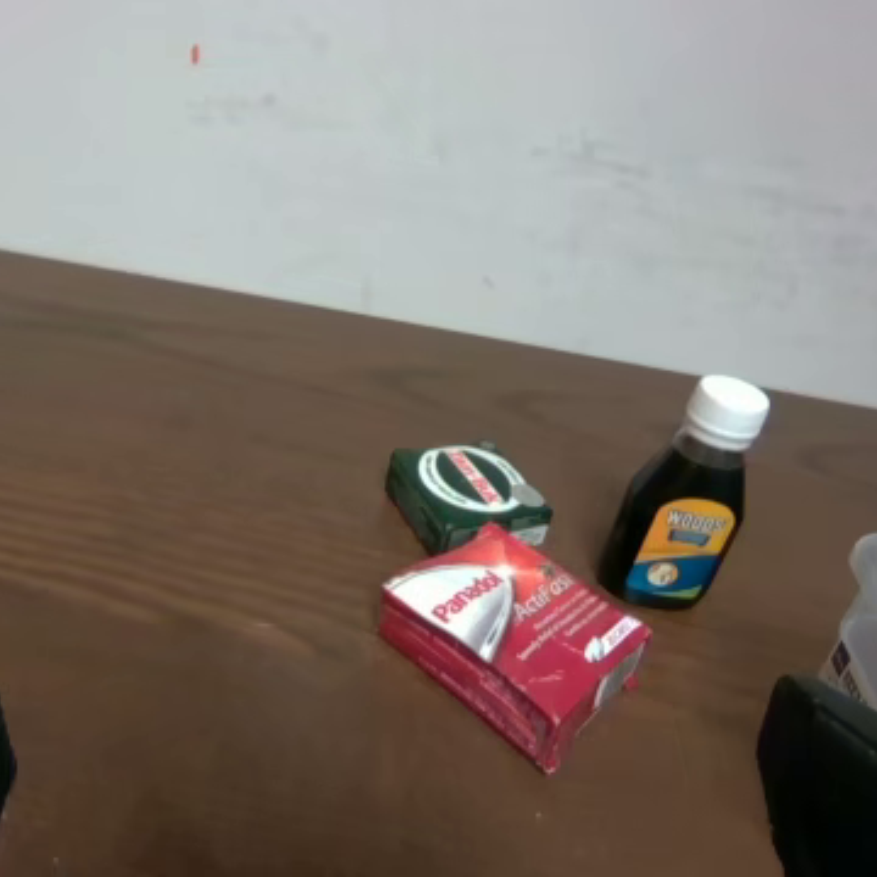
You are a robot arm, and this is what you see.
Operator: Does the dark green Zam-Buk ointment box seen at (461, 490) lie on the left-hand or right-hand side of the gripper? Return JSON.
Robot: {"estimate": "right"}
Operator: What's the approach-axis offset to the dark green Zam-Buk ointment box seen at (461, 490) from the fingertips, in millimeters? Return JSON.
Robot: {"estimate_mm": 267}
